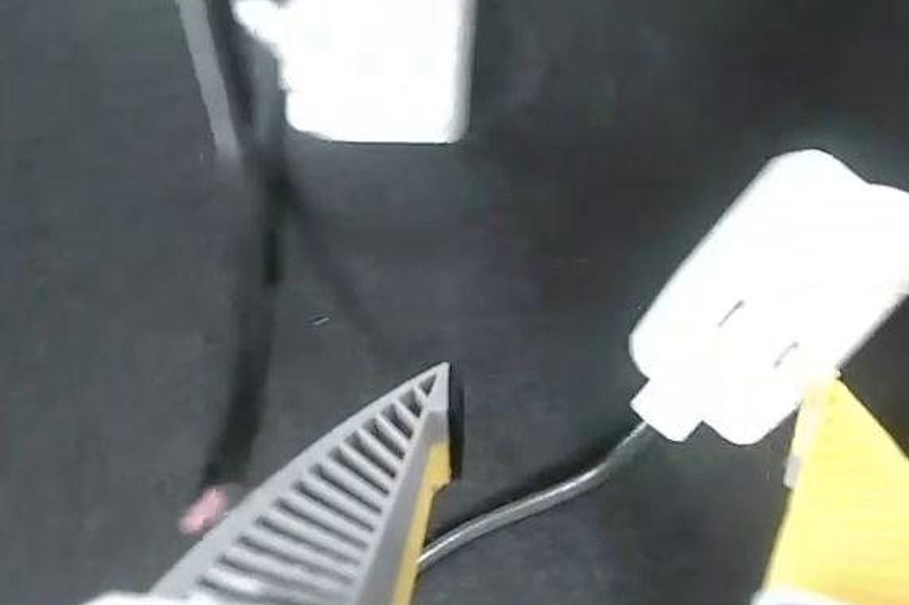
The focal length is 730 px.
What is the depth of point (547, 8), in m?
0.147
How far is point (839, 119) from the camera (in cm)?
14.1
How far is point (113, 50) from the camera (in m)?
0.162
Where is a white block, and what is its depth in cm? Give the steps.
Pixel: (784, 321)
Endpoints: (744, 193), (850, 356)
Size in the image = √((850 - 744)² + (356 - 193)²) = 194 px
Actual size ≈ 3.4 cm
Distance from the camera = focal length × actual size / size in the image = 730 × 3.4 / 194 = 12.8 cm
